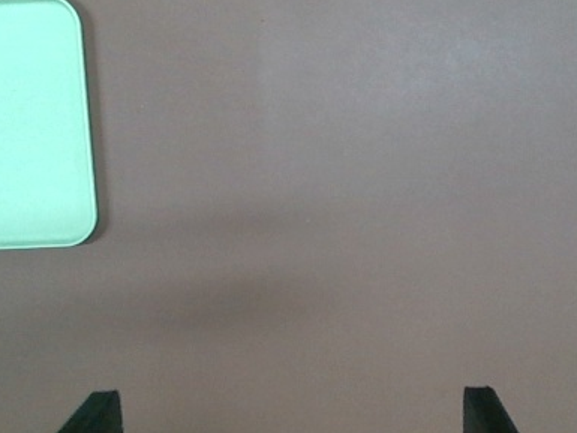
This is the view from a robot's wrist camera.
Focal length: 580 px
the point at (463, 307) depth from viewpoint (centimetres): 63.1
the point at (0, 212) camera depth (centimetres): 65.3
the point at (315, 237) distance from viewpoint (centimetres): 63.3
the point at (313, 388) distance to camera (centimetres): 66.0
